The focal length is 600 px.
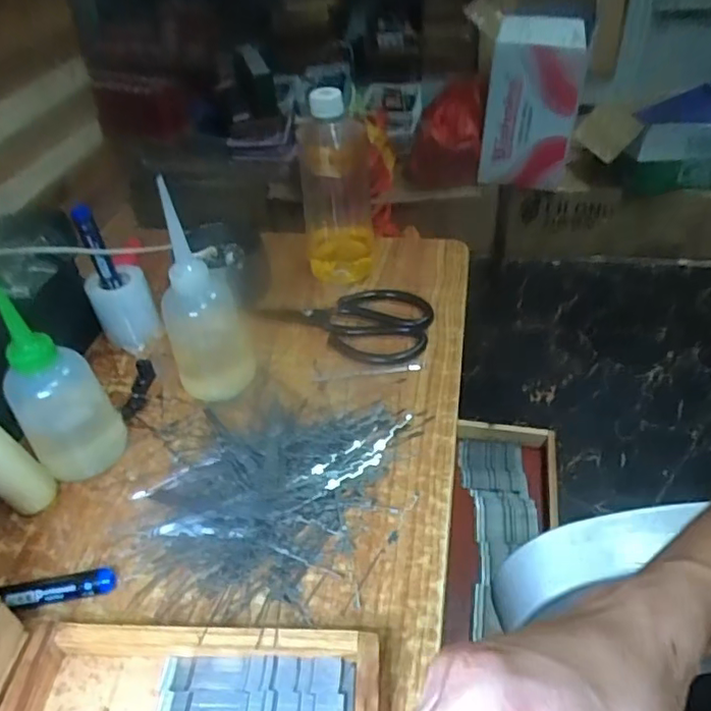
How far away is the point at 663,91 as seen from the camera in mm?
1937

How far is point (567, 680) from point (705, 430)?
1.41m

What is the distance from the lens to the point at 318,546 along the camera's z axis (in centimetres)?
40.1

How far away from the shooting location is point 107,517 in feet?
1.41

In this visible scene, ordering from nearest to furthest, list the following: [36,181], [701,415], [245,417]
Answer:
[245,417]
[36,181]
[701,415]

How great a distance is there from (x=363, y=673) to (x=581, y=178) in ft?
6.23

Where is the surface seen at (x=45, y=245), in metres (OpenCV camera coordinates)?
(-0.256, -0.090, 0.494)

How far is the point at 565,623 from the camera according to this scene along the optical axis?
247mm

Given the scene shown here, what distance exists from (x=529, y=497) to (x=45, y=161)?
905 mm

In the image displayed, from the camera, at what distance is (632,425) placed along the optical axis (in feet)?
4.55

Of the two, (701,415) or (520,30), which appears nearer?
(701,415)

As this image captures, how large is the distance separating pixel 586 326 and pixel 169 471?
59.63 inches

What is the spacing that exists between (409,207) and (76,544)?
1.70 m

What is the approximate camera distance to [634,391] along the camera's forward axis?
153.1cm

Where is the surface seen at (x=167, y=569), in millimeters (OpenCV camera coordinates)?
(-124, 142, 396)

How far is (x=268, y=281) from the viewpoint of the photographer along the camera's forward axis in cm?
60.9

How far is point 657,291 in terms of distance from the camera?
1845mm

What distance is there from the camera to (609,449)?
1333mm

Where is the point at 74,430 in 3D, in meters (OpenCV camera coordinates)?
(-0.209, 0.056, 0.447)

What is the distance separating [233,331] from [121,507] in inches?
7.01

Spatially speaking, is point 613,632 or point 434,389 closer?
point 613,632

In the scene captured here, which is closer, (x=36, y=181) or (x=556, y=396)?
(x=36, y=181)

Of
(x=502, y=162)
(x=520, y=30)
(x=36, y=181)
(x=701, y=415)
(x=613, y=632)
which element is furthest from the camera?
(x=502, y=162)
